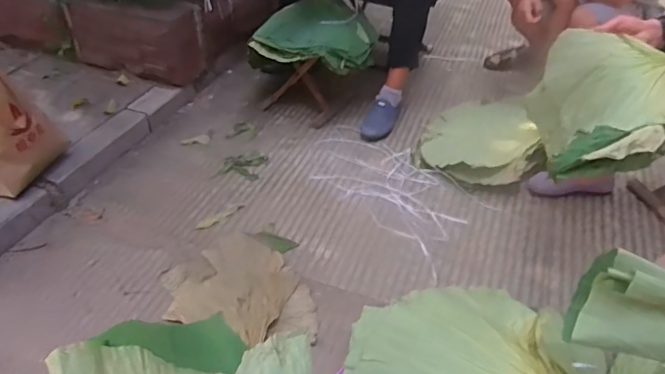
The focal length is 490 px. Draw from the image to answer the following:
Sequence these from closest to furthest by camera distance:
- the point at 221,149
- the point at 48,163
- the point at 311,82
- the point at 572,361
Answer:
the point at 572,361
the point at 48,163
the point at 221,149
the point at 311,82

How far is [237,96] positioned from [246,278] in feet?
3.355

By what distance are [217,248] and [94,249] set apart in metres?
0.349

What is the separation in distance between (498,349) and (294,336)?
415 mm

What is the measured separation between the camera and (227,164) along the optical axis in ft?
5.459

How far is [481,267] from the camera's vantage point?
1.374m

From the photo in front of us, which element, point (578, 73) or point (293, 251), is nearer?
point (578, 73)

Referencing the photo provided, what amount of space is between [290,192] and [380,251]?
0.371 meters

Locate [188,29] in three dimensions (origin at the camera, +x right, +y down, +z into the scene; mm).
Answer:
(-542, -587, 1785)

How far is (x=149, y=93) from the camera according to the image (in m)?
1.839

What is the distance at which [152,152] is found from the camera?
171.4 centimetres

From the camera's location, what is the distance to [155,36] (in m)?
1.725

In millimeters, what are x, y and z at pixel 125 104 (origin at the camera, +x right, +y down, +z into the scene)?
(-801, -317, 1808)

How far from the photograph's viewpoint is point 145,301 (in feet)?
3.960

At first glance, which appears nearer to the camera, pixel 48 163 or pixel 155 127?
pixel 48 163

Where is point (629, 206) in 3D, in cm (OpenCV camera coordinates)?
(86.7, 6.0, 154.5)

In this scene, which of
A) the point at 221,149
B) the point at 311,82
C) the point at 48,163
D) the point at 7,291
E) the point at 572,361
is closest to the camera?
the point at 572,361

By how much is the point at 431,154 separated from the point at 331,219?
44.5 cm

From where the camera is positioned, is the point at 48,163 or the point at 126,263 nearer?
the point at 126,263

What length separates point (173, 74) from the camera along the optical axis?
6.043 ft

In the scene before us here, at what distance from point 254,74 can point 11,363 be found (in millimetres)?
1437

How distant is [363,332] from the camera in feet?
3.069

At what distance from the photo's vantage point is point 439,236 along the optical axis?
1.432 m
